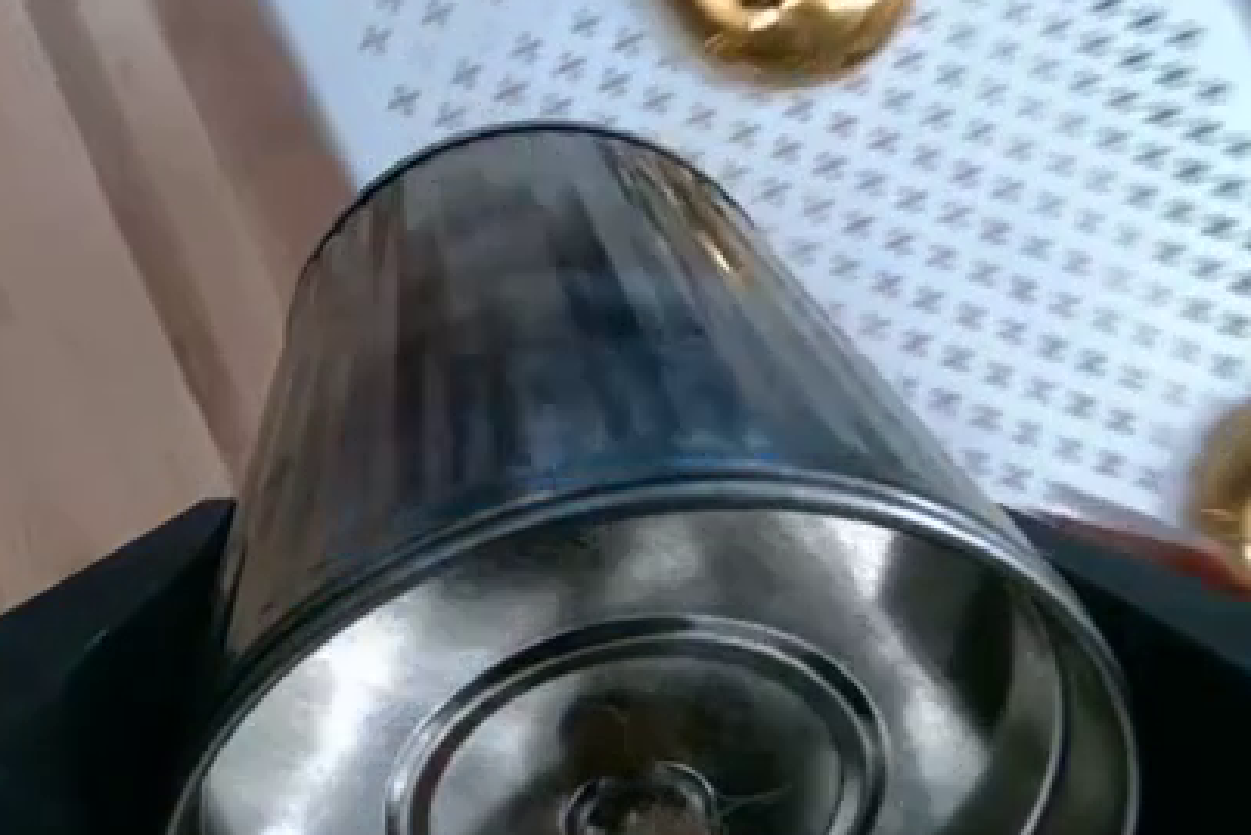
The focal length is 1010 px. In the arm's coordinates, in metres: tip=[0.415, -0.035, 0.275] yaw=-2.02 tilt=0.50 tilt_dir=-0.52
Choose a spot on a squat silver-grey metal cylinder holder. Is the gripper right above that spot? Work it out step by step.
Squat silver-grey metal cylinder holder: at (631, 585)
Going straight down, the gripper lands at: (623, 539)
Offset right in the image ≈ -0.004 m
Offset up in the image ≈ -0.002 m
Image right, in the arm's axes = (cos(yaw), sin(yaw)) = (cos(-2.02), sin(-2.02)) = (-0.434, -0.901)
Image up, in the arm's axes = (-sin(yaw), cos(yaw)) = (0.901, -0.434)
Move = offset right · image right + offset up · image up = -0.004 · (-0.434, -0.901) + (-0.002) · (0.901, -0.434) = (0.000, 0.004) m
New position = tip + move = (0.415, -0.035) + (0.000, 0.004) = (0.415, -0.031) m
Length of the move = √(0.000² + 0.004²) = 0.004 m
Lined up (within 0.02 m)? 0.004 < 0.02, so yes
